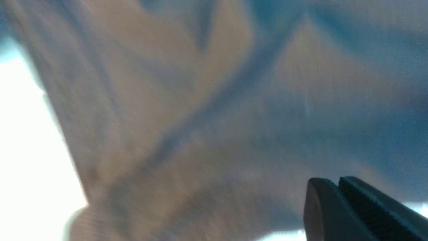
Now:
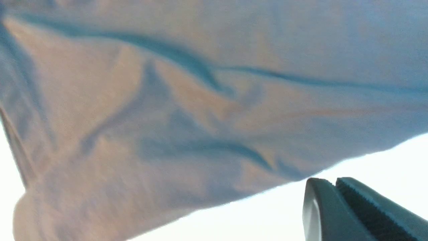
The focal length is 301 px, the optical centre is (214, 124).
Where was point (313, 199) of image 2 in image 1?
on the gripper
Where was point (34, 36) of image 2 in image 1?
out of view
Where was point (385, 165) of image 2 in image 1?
out of view
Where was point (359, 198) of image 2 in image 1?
on the gripper
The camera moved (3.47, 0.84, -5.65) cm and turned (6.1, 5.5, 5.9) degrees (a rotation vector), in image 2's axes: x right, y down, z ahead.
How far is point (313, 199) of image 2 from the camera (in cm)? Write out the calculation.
Match in image 1: it moves with the camera, so can't triangulate
Depth ≈ 10.7 cm
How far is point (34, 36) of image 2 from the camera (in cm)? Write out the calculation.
Match in image 1: out of view, so can't triangulate
Depth ≈ 25.1 cm
